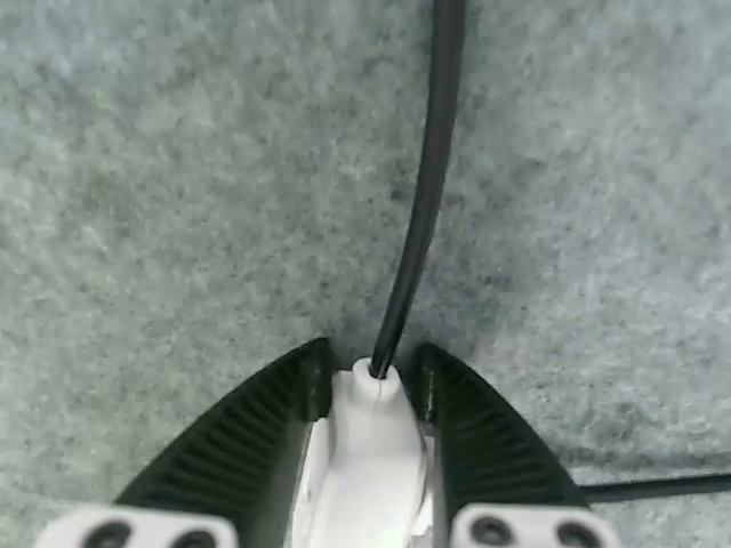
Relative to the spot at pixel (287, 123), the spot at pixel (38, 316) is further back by 0.020 m.
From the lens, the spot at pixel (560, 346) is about 0.115 m away.
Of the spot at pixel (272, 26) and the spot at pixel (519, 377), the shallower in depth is the spot at pixel (272, 26).
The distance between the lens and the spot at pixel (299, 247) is 0.106 m.
